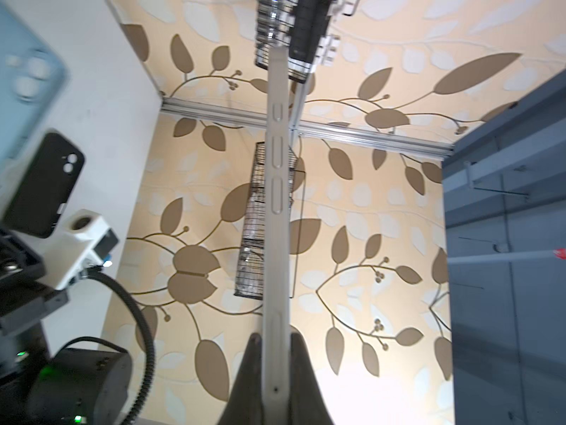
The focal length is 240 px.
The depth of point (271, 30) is 32 centimetres.
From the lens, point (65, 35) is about 37 centimetres away.
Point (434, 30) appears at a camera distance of 47 centimetres.
